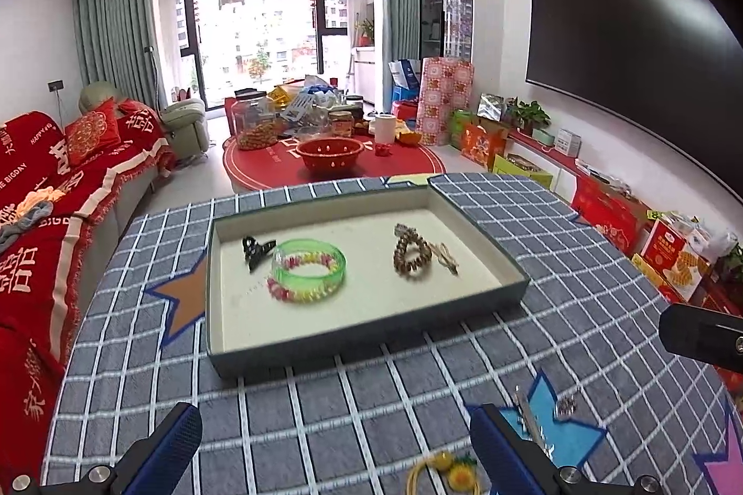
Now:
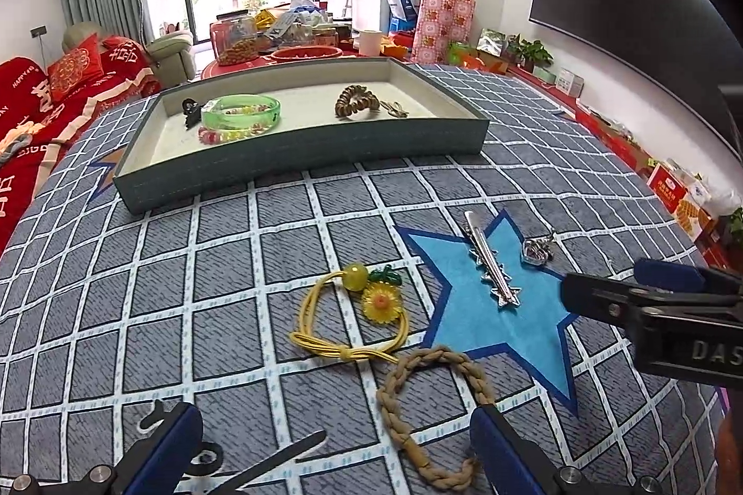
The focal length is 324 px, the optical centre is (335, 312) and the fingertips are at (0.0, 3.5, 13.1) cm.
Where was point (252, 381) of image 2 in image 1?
out of view
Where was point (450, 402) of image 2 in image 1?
out of view
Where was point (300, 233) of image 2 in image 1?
[393, 417]
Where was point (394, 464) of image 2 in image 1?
out of view
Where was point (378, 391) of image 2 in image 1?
out of view
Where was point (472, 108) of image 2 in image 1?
[515, 262]
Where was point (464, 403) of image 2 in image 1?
out of view
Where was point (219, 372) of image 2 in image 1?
out of view
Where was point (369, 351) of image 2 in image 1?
out of view
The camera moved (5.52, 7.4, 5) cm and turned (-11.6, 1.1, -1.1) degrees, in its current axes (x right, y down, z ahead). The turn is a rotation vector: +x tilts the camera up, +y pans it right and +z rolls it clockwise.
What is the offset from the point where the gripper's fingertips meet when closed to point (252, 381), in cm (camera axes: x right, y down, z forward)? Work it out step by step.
In image 1: out of view, so can't triangulate
Depth ≈ 13.2 cm
Right of the camera = (x - centre x) · depth / focal length = (252 - 335) · 13.2 / 324 = -3.4 cm
Down from the camera = (y - centre y) · depth / focal length = (381 - 312) · 13.2 / 324 = 2.8 cm
Offset = (right, down, depth) - fingertips = (-3.4, 2.8, 13.2) - (0.0, 3.5, 13.1) = (-3.4, -0.7, 0.1) cm
Between the fingers? maybe
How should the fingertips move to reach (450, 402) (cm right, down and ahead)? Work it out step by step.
In image 1: out of view, so can't triangulate
Depth ≈ 12.6 cm
Right of the camera ≈ 4.8 cm
Down from the camera ≈ 3.8 cm
Offset = (right, down, depth) - fingertips = (4.8, 3.8, 12.6) - (0.0, 3.5, 13.1) = (4.8, 0.3, -0.5) cm
Between the fingers? maybe
